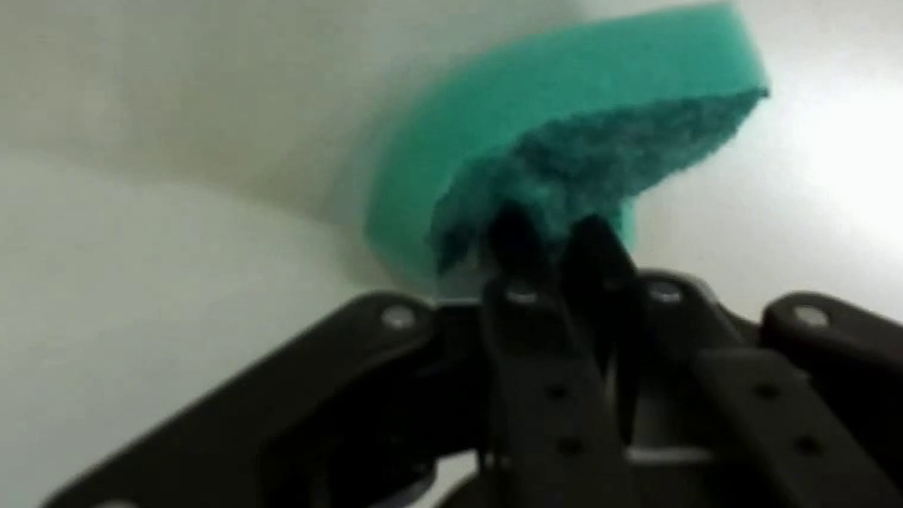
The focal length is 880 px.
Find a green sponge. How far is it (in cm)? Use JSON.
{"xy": [603, 102], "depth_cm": 13.3}
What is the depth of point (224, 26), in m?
0.14
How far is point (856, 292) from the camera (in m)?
0.23
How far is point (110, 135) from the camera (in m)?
0.14
